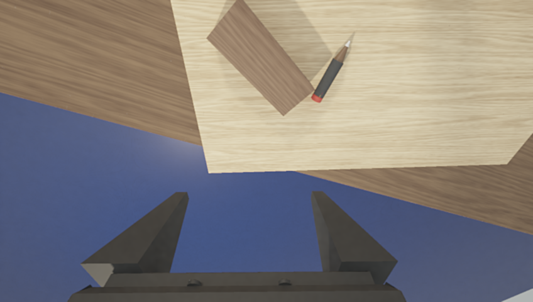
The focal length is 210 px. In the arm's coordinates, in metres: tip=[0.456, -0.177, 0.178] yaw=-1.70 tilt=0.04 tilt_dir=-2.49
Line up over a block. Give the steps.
Block: at (260, 57)
Spot straight below the gripper: (254, 85)
Gap right in the picture ≈ 0.009 m
Gap up in the picture ≈ 0.045 m
Picture right, in the arm's axes = (cos(yaw), sin(yaw)) = (cos(-1.70), sin(-1.70)) = (-0.129, -0.992)
Picture up, in the arm's axes = (-sin(yaw), cos(yaw)) = (0.992, -0.129)
Move = gap right × picture right + gap up × picture up = 0.009 × (-0.129, -0.992) + 0.045 × (0.992, -0.129) = (0.043, -0.015) m
Target = tip + move = (0.456, -0.177) + (0.043, -0.015) = (0.499, -0.192) m
Length of the move = √(0.043² + (-0.015)²) = 0.046 m
Lined up before the move (within 0.02 m)? 0.046 ≥ 0.02, so no
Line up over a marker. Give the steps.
Marker: at (330, 74)
Spot straight below the gripper: (254, 85)
Gap right in the picture ≈ 0.106 m
Gap up in the picture ≈ 0.018 m
Picture right, in the arm's axes = (cos(yaw), sin(yaw)) = (cos(-1.70), sin(-1.70)) = (-0.129, -0.992)
Picture up, in the arm's axes = (-sin(yaw), cos(yaw)) = (0.992, -0.129)
Move = gap right × picture right + gap up × picture up = 0.106 × (-0.129, -0.992) + 0.018 × (0.992, -0.129) = (0.004, -0.107) m
Target = tip + move = (0.456, -0.177) + (0.004, -0.107) = (0.460, -0.284) m
Length of the move = √(0.004² + (-0.107)²) = 0.107 m
Lined up before the move (within 0.02 m)? 0.107 ≥ 0.02, so no
